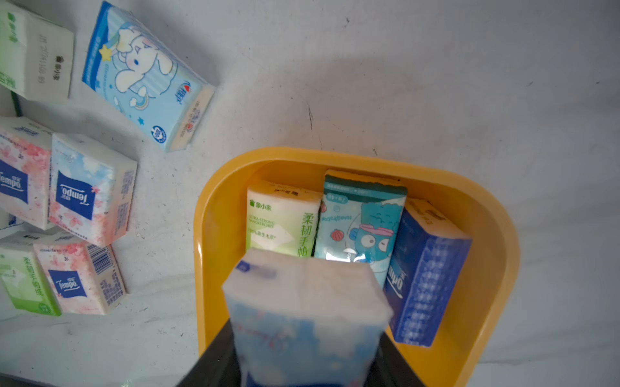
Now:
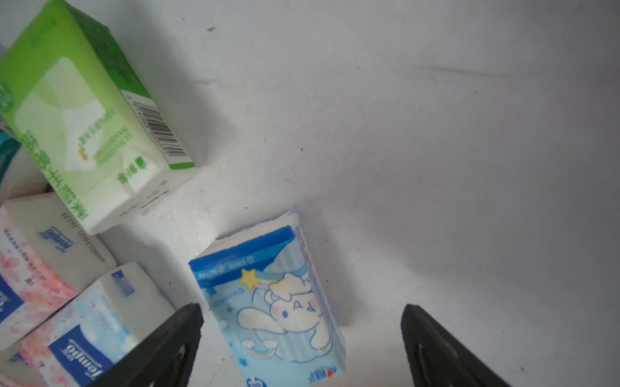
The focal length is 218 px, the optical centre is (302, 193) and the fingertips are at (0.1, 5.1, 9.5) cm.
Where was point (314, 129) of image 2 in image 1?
out of view
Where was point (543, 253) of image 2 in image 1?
out of view
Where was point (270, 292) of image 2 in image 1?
[120, 53]
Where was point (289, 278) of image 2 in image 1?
[122, 33]
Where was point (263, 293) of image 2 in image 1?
[117, 57]
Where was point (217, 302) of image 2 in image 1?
[104, 88]
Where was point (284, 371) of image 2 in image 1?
[161, 106]
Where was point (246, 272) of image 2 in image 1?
[101, 50]
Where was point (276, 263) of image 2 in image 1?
[110, 28]
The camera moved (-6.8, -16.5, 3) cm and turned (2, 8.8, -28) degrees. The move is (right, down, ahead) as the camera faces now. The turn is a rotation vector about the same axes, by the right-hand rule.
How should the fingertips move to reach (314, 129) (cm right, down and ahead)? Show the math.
In image 1: out of view, so can't triangulate
Depth ≈ 10.3 cm
Right of the camera ≈ 0.6 cm
Down from the camera ≈ -2.8 cm
From the fingertips = (right, down, depth) - fingertips = (0.6, -2.8, 10.3) - (0.1, 5.1, 9.5) = (0.5, -7.9, 0.8) cm
Is that point where the fingertips would close? no
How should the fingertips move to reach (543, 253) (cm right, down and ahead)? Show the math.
In image 1: out of view, so can't triangulate
Depth ≈ 10.3 cm
Right of the camera ≈ 11.5 cm
Down from the camera ≈ 2.6 cm
From the fingertips = (right, down, depth) - fingertips = (11.5, 2.6, 10.3) - (0.1, 5.1, 9.5) = (11.4, -2.5, 0.8) cm
Is that point where the fingertips would close? no
